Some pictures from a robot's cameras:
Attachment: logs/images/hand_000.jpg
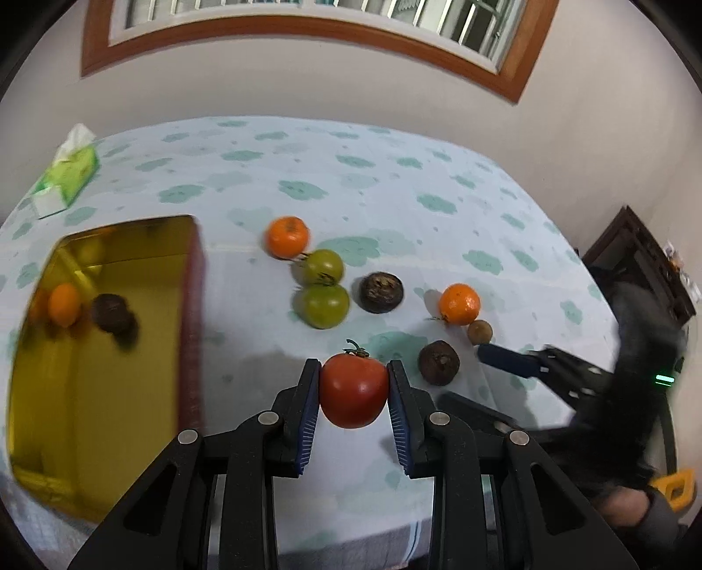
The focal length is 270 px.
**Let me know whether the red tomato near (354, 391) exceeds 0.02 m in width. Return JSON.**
{"estimate": true}

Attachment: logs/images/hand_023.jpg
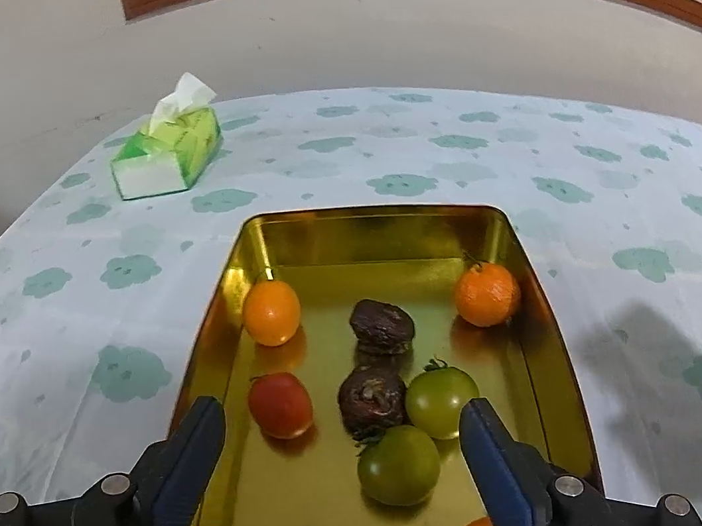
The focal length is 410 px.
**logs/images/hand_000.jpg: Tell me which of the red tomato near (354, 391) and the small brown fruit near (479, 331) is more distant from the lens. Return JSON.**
{"estimate": "small brown fruit"}

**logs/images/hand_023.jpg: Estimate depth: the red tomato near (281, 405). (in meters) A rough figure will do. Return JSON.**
{"estimate_m": 0.19}

